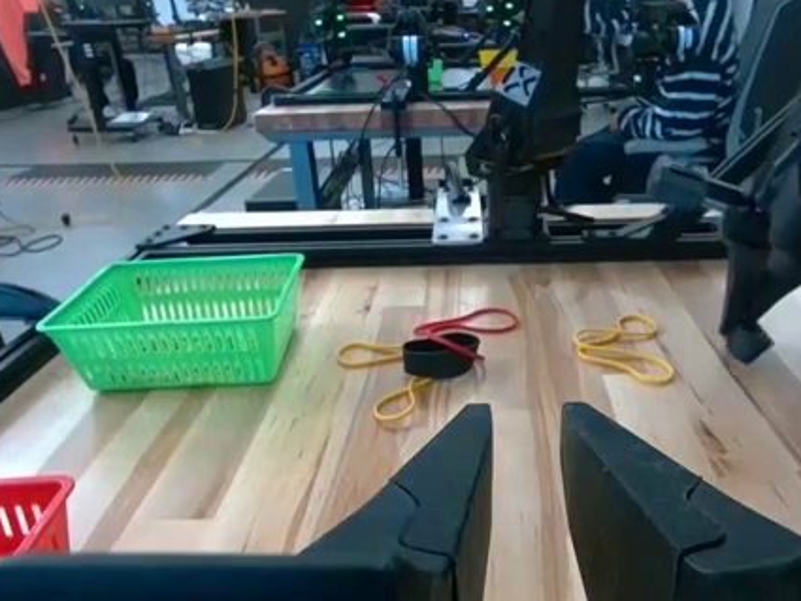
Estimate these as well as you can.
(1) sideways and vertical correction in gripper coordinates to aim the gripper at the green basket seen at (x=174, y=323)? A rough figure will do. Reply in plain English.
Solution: Aligning the claw with the green basket seen at (x=174, y=323) in gripper coordinates takes 0.20m to the left and 0.07m down.
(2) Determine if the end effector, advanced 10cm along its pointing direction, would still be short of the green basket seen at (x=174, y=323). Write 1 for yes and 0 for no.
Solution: 1
